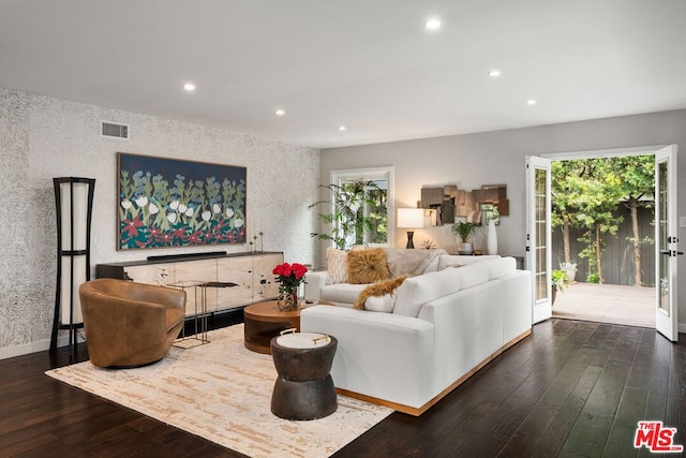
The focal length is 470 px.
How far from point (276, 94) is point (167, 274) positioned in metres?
2.33

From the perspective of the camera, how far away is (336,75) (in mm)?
3973

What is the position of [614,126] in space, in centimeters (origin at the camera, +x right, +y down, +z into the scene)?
(327, -124, 560)

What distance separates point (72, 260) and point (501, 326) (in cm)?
415

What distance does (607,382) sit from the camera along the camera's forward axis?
3648 millimetres

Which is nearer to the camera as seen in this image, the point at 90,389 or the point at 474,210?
the point at 90,389

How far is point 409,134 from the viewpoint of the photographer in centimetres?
673

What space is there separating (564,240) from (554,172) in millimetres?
1492

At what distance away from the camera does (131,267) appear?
4.87 metres

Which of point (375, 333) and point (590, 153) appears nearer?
point (375, 333)

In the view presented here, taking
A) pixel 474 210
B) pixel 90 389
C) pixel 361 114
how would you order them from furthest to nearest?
1. pixel 474 210
2. pixel 361 114
3. pixel 90 389

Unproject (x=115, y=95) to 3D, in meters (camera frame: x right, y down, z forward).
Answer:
(-2.27, -1.32, 4.64)

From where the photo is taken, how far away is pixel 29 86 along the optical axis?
4.31m

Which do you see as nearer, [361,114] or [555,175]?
[361,114]

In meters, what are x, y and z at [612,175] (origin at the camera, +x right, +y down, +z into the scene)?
(5.45, -1.08, 9.41)

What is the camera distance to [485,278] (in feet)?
14.2

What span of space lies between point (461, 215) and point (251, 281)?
3085mm

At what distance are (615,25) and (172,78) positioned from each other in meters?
3.41

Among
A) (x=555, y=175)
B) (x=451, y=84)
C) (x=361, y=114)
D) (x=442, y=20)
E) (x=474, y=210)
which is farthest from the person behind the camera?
(x=555, y=175)

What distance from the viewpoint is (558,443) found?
104 inches

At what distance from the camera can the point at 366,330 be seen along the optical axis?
3172mm

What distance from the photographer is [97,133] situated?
507 cm

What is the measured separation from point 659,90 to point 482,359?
3083 millimetres
